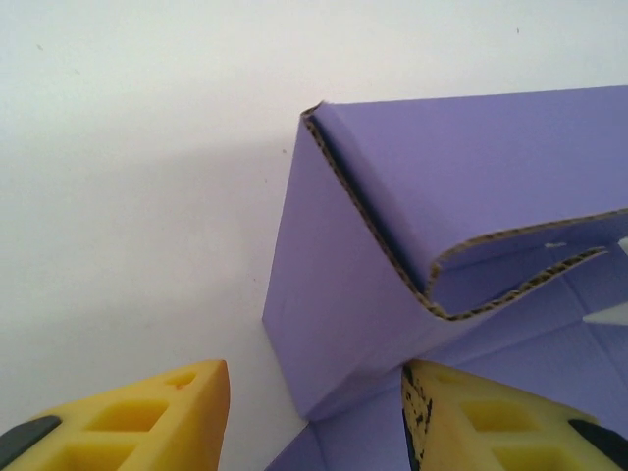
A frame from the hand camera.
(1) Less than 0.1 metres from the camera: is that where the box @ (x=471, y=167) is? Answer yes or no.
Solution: Yes.
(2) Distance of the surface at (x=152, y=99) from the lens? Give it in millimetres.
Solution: 192 millimetres or so.
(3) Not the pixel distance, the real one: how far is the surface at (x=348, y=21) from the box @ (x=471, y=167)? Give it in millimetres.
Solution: Looks like 228 millimetres.
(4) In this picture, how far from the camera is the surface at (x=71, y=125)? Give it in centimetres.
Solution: 17.5 centimetres or so.
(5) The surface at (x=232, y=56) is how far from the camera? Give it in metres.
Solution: The camera is 0.218 metres from the surface at (x=232, y=56).
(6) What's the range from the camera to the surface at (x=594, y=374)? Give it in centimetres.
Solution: About 16.7 centimetres.
